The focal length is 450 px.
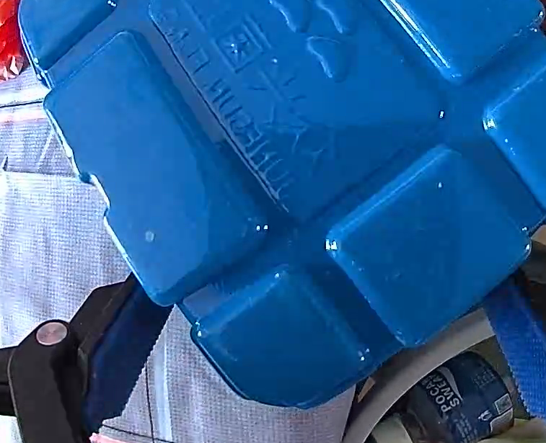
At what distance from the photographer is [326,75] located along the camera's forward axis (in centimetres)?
7.7

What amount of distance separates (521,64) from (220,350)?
0.271ft

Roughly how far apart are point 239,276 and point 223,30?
4.7 centimetres

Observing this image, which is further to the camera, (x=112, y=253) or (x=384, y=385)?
(x=384, y=385)

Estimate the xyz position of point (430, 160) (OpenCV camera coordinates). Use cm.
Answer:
(2.8, -1.0, 7.5)

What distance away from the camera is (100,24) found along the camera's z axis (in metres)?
0.082

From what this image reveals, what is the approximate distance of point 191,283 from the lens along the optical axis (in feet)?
0.275

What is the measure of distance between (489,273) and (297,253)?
0.037 meters

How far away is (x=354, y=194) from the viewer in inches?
3.16

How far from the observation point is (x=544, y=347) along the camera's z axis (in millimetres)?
73

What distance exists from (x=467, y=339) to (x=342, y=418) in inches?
2.81

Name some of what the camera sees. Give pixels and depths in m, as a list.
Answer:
- blue plastic tray [306, 96]: 0.078 m
- trash bin [371, 421]: 0.202 m

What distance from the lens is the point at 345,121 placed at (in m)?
0.078

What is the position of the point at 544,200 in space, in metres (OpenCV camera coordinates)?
(0.052, -0.002, 0.075)

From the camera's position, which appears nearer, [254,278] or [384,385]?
[254,278]

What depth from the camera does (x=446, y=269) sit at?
7.8 cm

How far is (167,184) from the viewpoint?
82 mm

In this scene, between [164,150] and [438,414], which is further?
[438,414]
